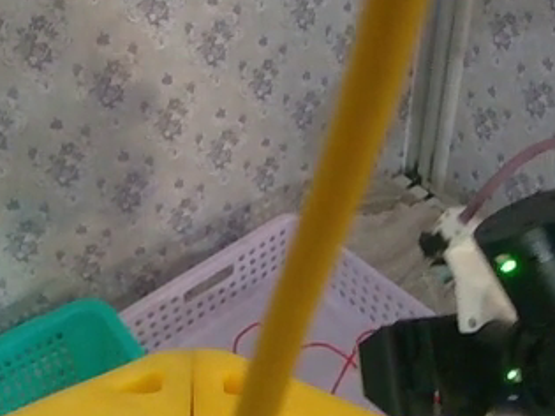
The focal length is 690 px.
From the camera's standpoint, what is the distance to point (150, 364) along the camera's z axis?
0.087 meters

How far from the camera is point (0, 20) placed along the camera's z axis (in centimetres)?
50.8

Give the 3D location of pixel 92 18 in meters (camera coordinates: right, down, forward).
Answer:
(-0.156, -0.160, 0.561)

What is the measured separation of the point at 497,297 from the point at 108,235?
402 mm

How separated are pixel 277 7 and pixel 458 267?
1.138 ft

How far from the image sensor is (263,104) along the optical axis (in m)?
0.750

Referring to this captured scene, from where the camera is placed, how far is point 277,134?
793mm

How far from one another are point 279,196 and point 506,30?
12.65 inches

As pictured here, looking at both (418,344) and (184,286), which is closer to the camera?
(418,344)

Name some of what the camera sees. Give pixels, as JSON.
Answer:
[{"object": "thin yellow cable", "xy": [367, 111]}]

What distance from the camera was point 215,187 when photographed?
0.773 m

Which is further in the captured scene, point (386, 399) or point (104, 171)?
point (104, 171)

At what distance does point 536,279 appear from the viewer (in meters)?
0.372

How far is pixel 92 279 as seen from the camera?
72.9cm

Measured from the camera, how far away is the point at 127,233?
2.381 feet

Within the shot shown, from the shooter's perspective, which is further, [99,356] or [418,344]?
[99,356]

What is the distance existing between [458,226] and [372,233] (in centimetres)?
40.2

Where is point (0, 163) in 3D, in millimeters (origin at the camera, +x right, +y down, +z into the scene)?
(-242, -38, 579)
